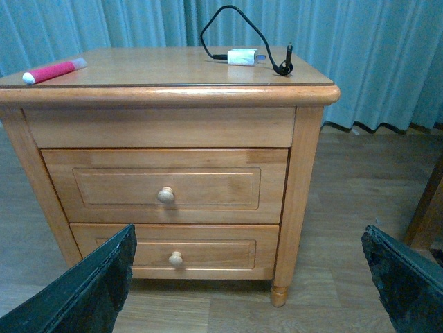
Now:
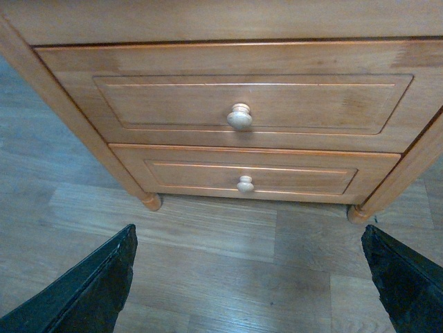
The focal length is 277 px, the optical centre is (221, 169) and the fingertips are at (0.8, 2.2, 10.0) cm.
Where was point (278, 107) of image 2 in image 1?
[191, 189]
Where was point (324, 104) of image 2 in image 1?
[218, 187]
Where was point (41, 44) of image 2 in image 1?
[46, 147]
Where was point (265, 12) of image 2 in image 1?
[174, 134]
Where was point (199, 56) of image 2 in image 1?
[141, 156]
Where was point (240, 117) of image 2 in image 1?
[165, 193]
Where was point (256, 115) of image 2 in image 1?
[178, 196]
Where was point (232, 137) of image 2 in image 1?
[163, 215]
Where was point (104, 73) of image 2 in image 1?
[81, 166]
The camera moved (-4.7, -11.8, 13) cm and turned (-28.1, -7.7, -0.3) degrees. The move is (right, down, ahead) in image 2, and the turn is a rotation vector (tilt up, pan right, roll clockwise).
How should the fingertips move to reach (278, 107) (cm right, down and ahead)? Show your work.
In image 1: (191, 189)
Lens distortion: small
Corrected for the turn = (191, 189) rotated by (28.1, 7.7, 0.3) degrees = (228, 46)
Disparity in y = 46 − 107 = -61 px
Pixels from centre = 46 − 169 = -123 px
Depth = (focal length × move down − pixels from centre × move ahead) ÷ disparity = (277 × (-11.8) − (-123) × 13) ÷ (-61) = (-3268.6 − (-1599)) ÷ (-61) = -1669.6 ÷ (-61) = 27.4 cm
Right of the camera = (x − centre x) × depth ÷ focal length = (278 − 221) × 27.4 ÷ 277 = 5.6 cm
Down from the camera = (y − centre y) × depth ÷ focal length = (107 − 169) × 27.4 ÷ 277 = -6.1 cm
From the fingertips = (right, down, depth) − fingertips = (5.6, -6.1, 27.4) − (0.8, 2.2, 10.0) = (4.8, -8.3, 17.4) cm
Between the fingers? no
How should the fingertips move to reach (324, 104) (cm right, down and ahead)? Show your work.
In image 1: (218, 187)
Lens distortion: small
Corrected for the turn = (218, 187) rotated by (28.1, 7.7, 0.3) degrees = (258, 43)
Disparity in x = 258 − 324 = -66 px
Pixels from centre = 258 − 221 = 37 px
Depth = (focal length × move right − pixels from centre × move ahead) ÷ disparity = (277 × (-4.7) − 37 × 13) ÷ (-66) = (-1301.9 − 481) ÷ (-66) = -1782.9 ÷ (-66) = 27.0 cm
Right of the camera = (x − centre x) × depth ÷ focal length = (324 − 221) × 27.0 ÷ 277 = 10.0 cm
Down from the camera = (y − centre y) × depth ÷ focal length = (104 − 169) × 27.0 ÷ 277 = -6.3 cm
From the fingertips = (right, down, depth) − fingertips = (10.0, -6.3, 27.0) − (0.8, 2.2, 10.0) = (9.2, -8.5, 17.0) cm
Between the fingers? no
